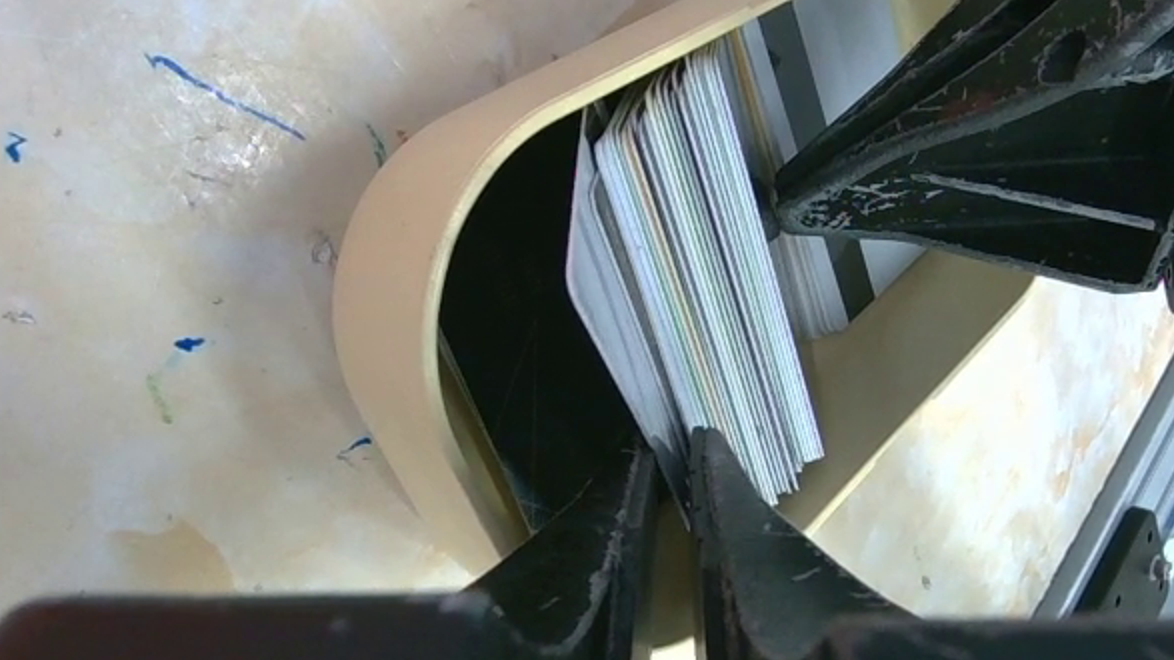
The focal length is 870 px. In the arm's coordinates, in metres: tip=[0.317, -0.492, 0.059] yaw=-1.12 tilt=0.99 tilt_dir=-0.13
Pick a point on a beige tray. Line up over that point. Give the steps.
Beige tray: at (879, 367)
Where the gripper would land: (668, 447)
Gap right in the picture: about 0.084 m
Gap up in the picture: about 0.005 m
Picture right, in the arm's axes = (cos(yaw), sin(yaw)) = (cos(-1.12), sin(-1.12)) = (0.436, -0.900)
Picture up, in the arm's axes = (-sin(yaw), cos(yaw)) = (0.900, 0.436)
Move = gap right * picture right + gap up * picture up = 0.084 * (0.436, -0.900) + 0.005 * (0.900, 0.436) = (0.041, -0.073) m
Goal = tip + move = (0.317, -0.492) + (0.041, -0.073) = (0.358, -0.565) m
Length of the move = sqrt(0.041^2 + (-0.073)^2) = 0.084 m
Lined up before the move (within 0.02 m)? 0.084 >= 0.02, so no
